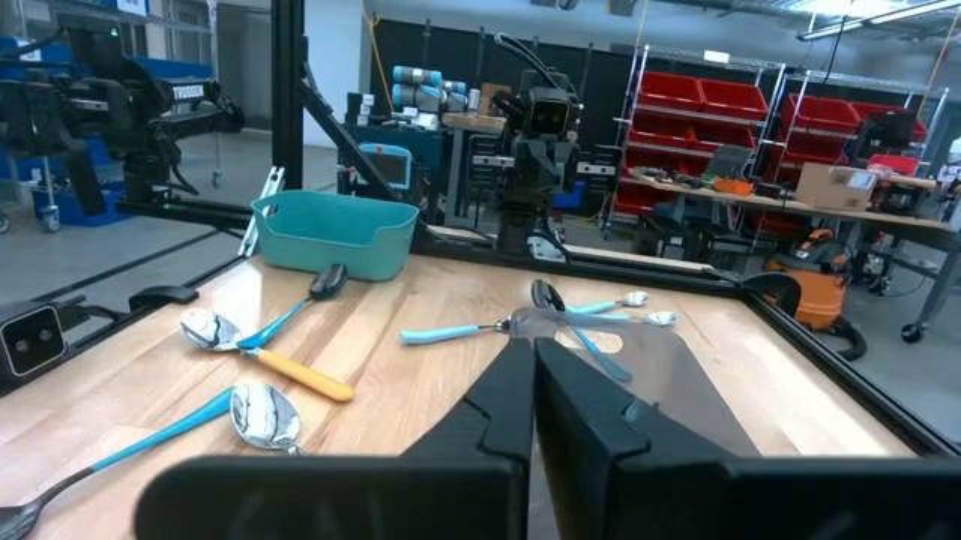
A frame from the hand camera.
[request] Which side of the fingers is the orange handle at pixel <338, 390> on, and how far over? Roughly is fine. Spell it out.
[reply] one hundred twenty-eight millimetres to the left
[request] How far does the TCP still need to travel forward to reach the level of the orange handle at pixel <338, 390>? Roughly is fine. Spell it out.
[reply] two hundred thirty-seven millimetres
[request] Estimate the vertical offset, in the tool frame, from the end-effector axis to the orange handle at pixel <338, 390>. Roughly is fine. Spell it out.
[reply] one hundred seventy millimetres down
